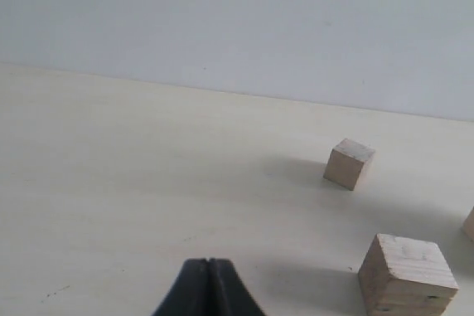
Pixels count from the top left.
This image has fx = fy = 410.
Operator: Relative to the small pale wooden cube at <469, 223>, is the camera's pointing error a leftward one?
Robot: Yes.
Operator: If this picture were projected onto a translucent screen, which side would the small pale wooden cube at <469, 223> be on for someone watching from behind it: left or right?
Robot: Left.
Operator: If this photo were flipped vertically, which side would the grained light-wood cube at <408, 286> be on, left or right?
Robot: Right.
